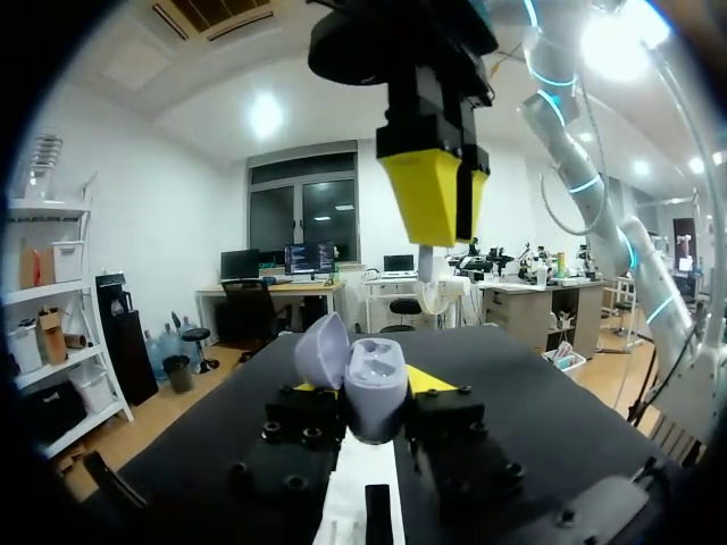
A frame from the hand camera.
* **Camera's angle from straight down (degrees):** 87
